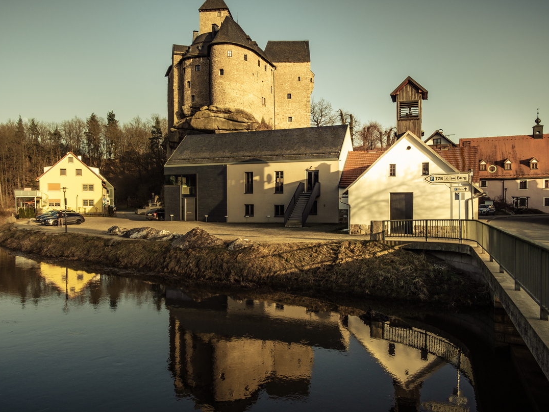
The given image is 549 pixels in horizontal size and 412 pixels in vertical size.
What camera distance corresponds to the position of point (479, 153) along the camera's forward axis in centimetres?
4832

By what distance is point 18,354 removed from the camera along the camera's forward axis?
9949 millimetres

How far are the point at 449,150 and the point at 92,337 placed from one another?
38.8 metres

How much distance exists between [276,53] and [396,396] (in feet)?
202

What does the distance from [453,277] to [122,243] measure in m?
16.9

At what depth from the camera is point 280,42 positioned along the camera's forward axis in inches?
2596

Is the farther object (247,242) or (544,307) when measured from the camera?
(247,242)

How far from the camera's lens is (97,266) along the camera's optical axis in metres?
22.6

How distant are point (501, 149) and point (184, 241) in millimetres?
39950

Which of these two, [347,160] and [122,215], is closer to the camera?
[347,160]

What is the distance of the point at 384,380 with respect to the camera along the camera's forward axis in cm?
880

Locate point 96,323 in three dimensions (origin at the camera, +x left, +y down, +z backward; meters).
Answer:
(5.26, 3.47, -12.61)

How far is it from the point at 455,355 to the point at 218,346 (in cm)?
567

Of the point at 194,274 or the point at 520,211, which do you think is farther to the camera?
the point at 520,211

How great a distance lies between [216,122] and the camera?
170 feet

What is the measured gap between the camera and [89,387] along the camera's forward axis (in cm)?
817

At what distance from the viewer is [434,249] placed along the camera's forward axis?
16.2m

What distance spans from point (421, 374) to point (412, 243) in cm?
822

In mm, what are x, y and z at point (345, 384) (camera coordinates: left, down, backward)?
(-1384, 3516, -8533)

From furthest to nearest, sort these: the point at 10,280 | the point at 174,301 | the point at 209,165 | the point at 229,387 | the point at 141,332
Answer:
the point at 209,165 → the point at 10,280 → the point at 174,301 → the point at 141,332 → the point at 229,387

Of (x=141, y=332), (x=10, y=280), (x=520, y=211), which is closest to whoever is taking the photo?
(x=141, y=332)

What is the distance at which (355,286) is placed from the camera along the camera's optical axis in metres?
15.9

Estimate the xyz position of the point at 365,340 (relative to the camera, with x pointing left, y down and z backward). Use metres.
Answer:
(-2.34, 3.48, -11.26)
